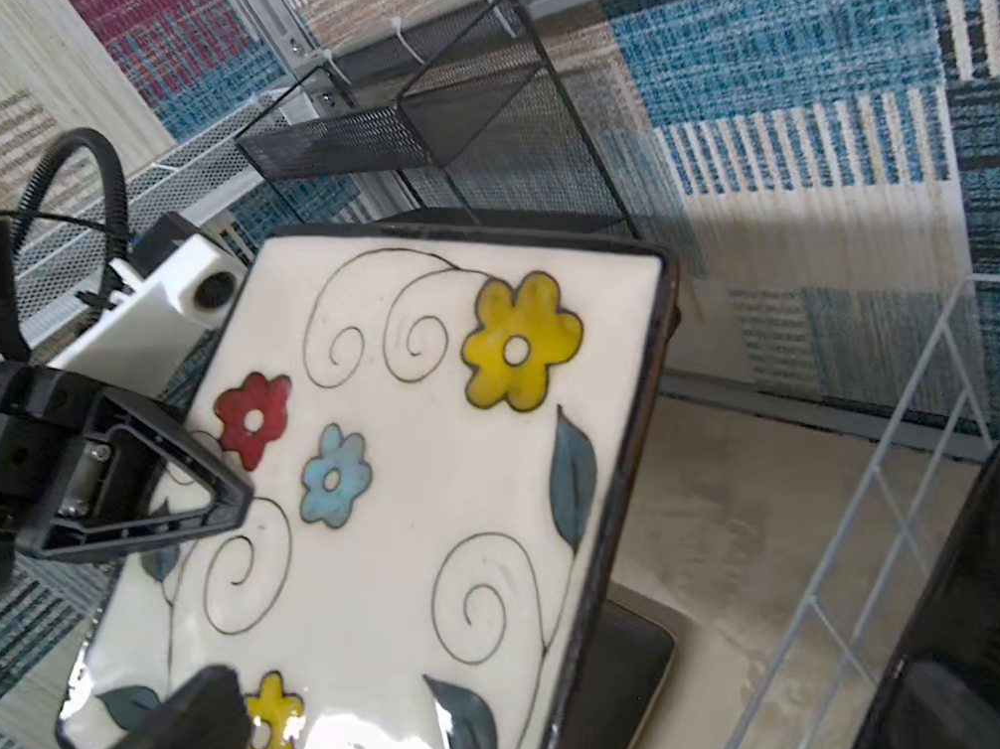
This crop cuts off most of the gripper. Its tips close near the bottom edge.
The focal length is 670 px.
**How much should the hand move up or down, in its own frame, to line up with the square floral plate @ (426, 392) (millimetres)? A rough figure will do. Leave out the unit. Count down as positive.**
45

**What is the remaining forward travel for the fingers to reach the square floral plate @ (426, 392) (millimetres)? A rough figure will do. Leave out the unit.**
154

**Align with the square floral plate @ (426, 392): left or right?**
left

